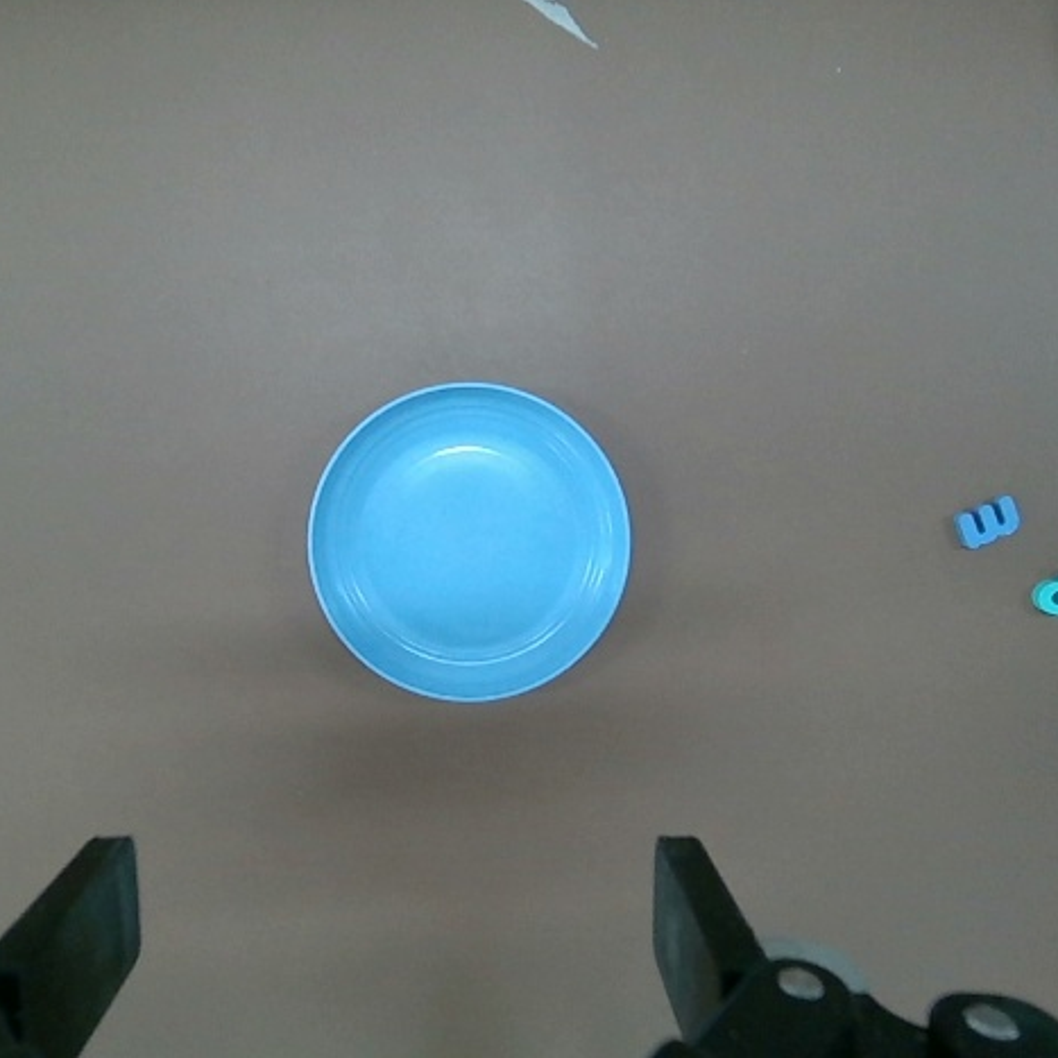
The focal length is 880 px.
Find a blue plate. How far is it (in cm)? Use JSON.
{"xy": [470, 542], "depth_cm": 55.6}
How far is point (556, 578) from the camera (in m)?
0.558
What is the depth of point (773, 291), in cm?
54.2
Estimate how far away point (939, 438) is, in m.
0.553
